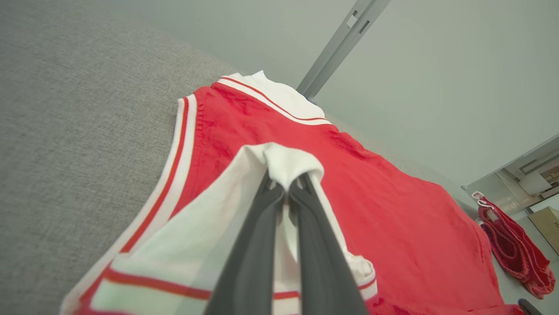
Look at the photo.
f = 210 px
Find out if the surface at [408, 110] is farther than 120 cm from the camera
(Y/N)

N

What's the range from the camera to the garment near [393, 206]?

I'd estimate 23.8 cm.

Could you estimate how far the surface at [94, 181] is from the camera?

It's about 11.3 cm away.

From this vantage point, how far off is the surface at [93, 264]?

That's 9.3 cm.

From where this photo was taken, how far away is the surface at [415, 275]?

Roughly 18.7 cm from the viewpoint.

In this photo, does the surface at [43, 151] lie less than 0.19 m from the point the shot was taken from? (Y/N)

Y

